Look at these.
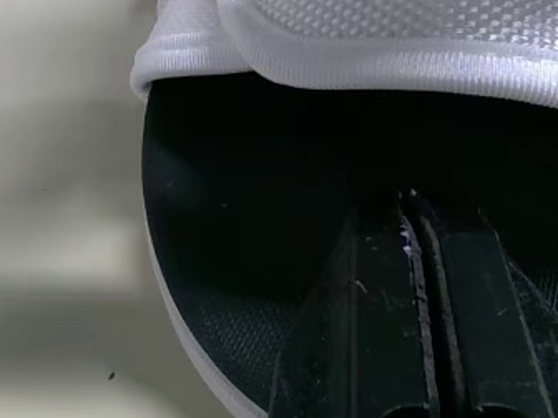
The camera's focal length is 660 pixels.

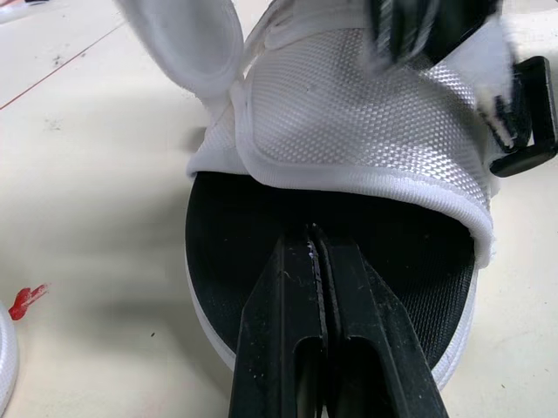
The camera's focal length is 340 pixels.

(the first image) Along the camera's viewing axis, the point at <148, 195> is 4.7 in out.
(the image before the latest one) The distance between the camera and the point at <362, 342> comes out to 2.4 in.
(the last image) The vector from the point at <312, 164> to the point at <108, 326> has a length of 3.1 in.
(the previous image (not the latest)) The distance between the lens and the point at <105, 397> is 4.2 in.
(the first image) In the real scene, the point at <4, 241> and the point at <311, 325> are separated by 3.2 in, point to point.
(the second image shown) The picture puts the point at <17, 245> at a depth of 5.1 in.
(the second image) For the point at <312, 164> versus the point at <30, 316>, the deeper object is the point at <30, 316>.
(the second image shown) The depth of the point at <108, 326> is 4.0 in.
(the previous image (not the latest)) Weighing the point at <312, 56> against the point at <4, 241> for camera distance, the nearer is the point at <312, 56>.
